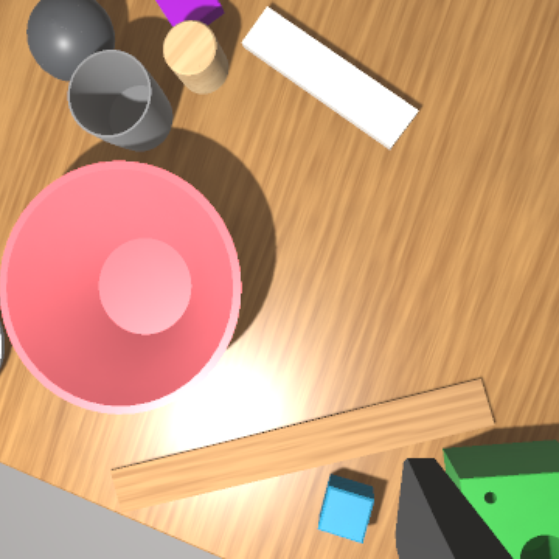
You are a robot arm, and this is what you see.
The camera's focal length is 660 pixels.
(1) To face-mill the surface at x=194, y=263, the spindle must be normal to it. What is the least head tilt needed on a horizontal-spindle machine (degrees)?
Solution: 36°
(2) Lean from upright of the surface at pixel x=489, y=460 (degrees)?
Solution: 0°
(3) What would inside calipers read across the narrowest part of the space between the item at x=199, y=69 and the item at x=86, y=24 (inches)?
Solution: 1.6 inches
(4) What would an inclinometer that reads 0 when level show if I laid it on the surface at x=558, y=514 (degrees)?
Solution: 0°
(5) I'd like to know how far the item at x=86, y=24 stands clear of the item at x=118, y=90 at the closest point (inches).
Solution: 0.3 inches
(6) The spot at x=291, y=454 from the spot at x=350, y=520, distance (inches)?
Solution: 2.2 inches
